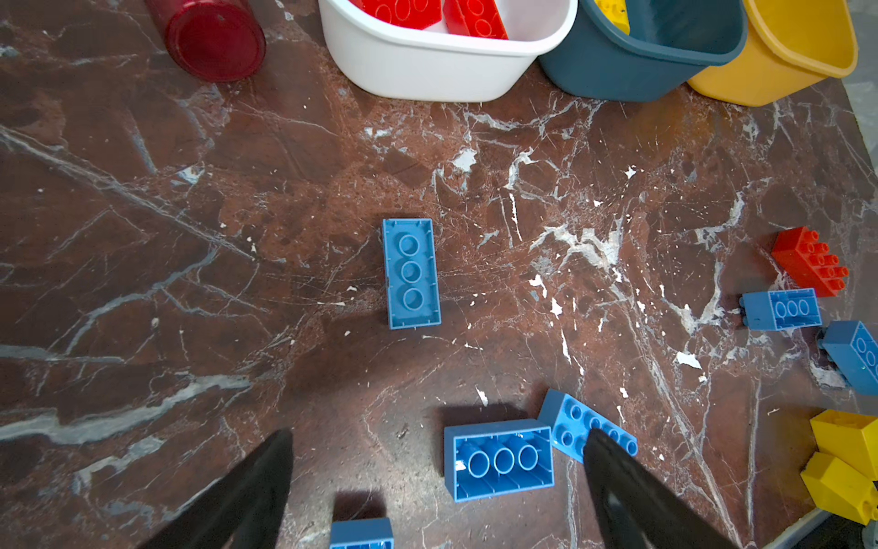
Please say whether the blue lego seen at x=409, y=250 appears left or right of the red lego seen at x=797, y=239 in the photo. Return JSON. Answer: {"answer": "left"}
In image terms, is the needed movement of the blue brick seen at x=571, y=420 to the left or to the right to align it with the gripper? Return JSON. Answer: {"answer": "left"}
Is the red lego seen at x=797, y=239 supposed to come closer to the camera or go farther from the camera to get to the blue lego seen at x=409, y=250? Return JSON. Answer: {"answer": "closer"}
Depth relative to the camera, the blue brick seen at x=571, y=420 vs the red lego seen at x=797, y=239: closer or farther? Return JSON. Answer: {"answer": "closer"}
From the white container seen at x=404, y=63, is the gripper toward the right or left edge of the image? Return JSON. Answer: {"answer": "right"}
To place the blue brick seen at x=571, y=420 at the red lego seen at x=797, y=239, would a person move it down or up in the picture? Return JSON. Answer: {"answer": "up"}
Which vertical direction, in this photo, should the gripper move to put distance between itself and the blue lego seen at x=409, y=250? Return JSON. Answer: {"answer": "down"}
